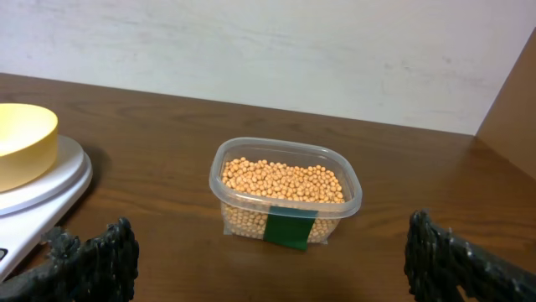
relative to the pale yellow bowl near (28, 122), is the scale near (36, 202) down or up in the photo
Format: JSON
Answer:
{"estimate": "down"}
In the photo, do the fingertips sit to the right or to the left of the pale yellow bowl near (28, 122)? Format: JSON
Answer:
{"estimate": "right"}
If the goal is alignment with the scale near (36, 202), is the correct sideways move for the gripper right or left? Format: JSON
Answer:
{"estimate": "left"}
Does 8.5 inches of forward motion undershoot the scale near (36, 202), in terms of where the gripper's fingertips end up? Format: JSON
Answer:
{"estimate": false}
